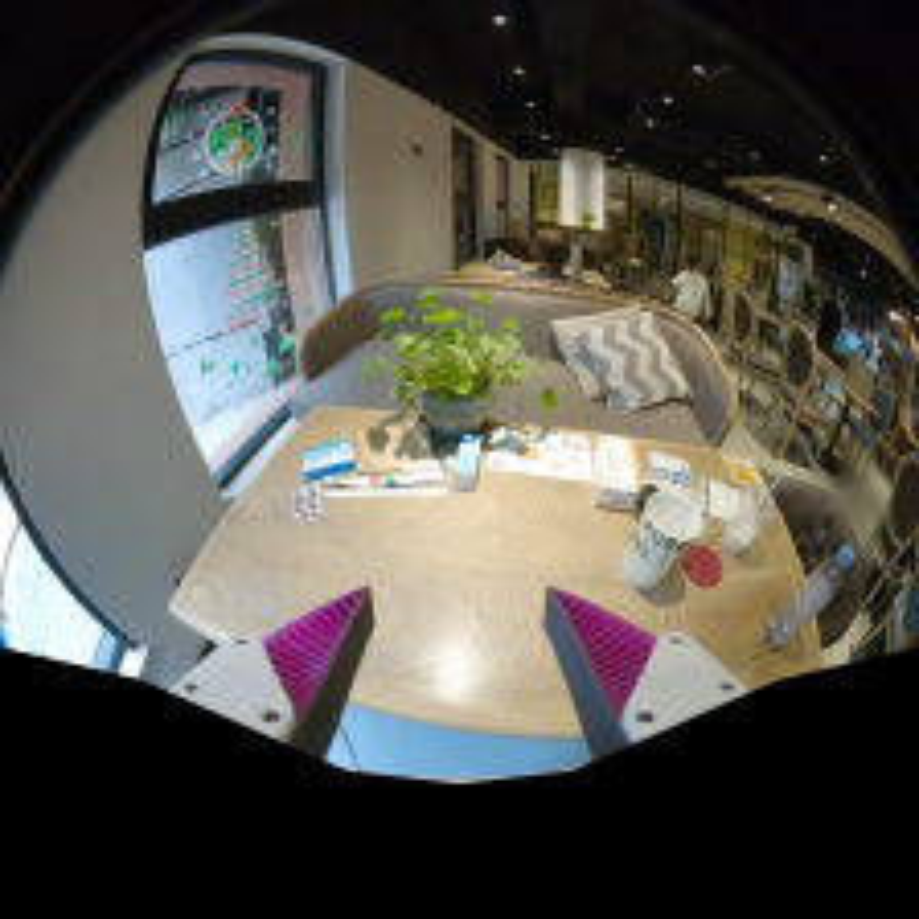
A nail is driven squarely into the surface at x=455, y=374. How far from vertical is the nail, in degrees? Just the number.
72

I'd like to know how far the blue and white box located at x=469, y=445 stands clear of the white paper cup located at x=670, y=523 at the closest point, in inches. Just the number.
11

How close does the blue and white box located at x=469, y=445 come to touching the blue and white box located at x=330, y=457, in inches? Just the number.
8

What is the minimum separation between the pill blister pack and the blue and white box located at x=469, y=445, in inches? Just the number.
9

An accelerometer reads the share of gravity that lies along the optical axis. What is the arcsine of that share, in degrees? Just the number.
40

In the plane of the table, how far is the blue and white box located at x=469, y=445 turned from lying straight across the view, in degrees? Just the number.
82

